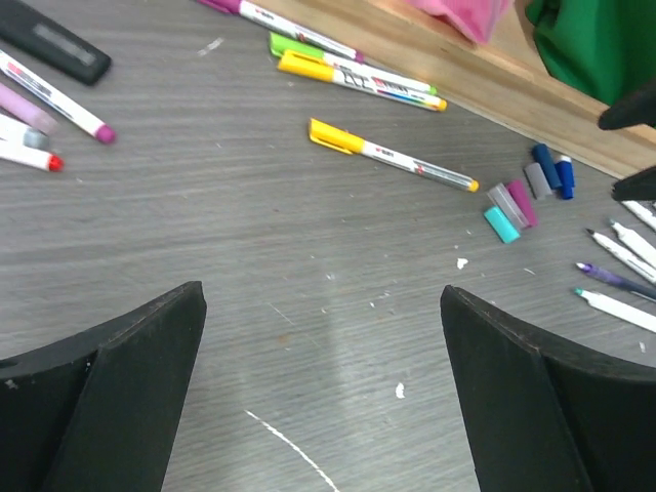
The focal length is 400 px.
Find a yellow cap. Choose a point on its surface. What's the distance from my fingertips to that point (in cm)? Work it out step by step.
Where the fingertips would meet: pixel (322, 293), depth ≈ 14.9 cm
Yellow cap: pixel (326, 135), depth ≈ 28.5 cm
Forward = object depth - fingertip depth = 28.5 - 14.9 = 13.6 cm
Right of the fingertips ≈ 0.1 cm
Down from the fingertips ≈ -9.6 cm
Distance = sqrt(forward^2 + right^2 + down^2) = sqrt(13.6^2 + 0.1^2 + (-9.6)^2) = 16.6 cm
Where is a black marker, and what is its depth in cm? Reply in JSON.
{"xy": [26, 28], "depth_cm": 23.2}
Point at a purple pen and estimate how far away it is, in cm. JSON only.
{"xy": [590, 271], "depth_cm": 33.4}
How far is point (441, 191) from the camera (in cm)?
31.5
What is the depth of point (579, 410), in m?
0.069
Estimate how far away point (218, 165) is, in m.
0.261
